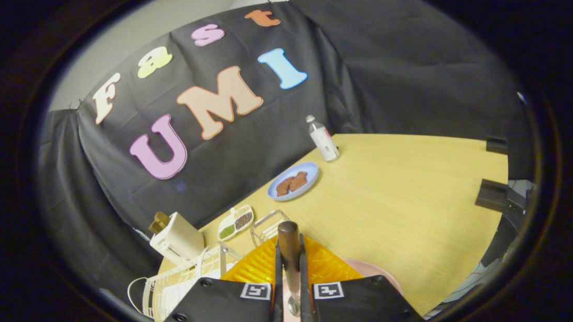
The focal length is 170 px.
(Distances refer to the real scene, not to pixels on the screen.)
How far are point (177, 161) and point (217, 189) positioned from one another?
29.3cm

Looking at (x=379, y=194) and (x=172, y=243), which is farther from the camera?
(x=172, y=243)

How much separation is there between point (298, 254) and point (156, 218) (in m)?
0.608

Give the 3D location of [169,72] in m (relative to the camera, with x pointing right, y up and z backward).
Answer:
(-0.698, 0.622, -0.694)

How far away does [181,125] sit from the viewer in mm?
778

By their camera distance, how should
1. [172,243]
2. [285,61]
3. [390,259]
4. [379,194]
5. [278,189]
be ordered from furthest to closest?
[285,61] > [278,189] > [172,243] > [379,194] > [390,259]

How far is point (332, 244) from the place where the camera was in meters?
0.284

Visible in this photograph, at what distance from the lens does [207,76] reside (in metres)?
0.785

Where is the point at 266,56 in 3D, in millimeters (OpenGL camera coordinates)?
(-132, 741, -860)

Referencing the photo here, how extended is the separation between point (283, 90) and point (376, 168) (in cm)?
74.8

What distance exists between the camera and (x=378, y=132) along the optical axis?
1101 millimetres

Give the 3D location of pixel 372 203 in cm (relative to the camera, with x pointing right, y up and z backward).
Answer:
(18.7, -10.5, -32.8)

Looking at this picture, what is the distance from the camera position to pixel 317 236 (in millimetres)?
326

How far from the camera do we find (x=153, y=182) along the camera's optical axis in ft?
2.454

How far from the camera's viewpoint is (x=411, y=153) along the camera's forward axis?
1.283ft

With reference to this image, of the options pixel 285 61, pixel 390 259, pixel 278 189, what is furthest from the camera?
pixel 285 61

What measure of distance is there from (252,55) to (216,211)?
42.99 inches

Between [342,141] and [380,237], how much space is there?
62.6 centimetres

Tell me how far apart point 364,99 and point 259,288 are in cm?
125.8

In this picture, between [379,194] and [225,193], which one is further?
[225,193]

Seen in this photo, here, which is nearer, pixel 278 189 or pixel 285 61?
pixel 278 189

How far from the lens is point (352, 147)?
663 mm

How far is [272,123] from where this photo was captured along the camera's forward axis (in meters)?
0.938
